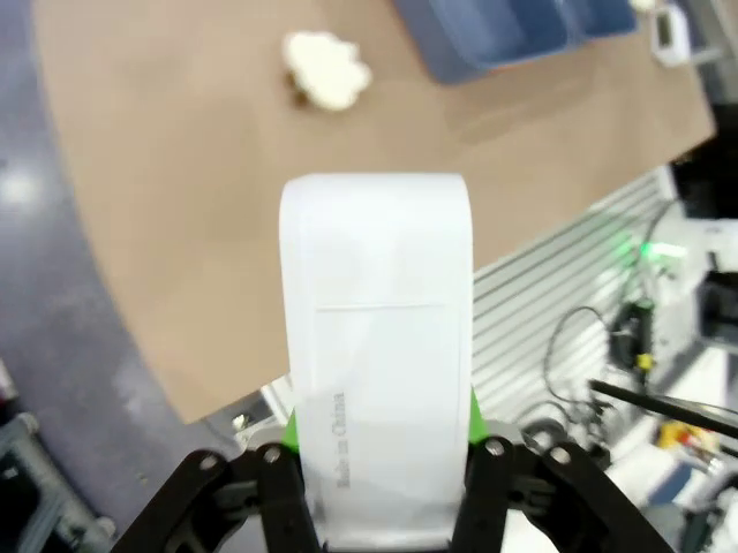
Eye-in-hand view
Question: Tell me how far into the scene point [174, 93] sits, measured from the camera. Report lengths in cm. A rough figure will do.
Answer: 40 centimeters

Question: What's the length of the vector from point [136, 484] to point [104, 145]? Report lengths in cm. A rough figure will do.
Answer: 136 centimeters

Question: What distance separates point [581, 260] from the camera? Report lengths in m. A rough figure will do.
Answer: 0.78 meters

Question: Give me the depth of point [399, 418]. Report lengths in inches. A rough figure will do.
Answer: 4 inches

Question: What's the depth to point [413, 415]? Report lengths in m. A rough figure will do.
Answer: 0.10 meters

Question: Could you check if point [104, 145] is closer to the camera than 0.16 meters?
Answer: no

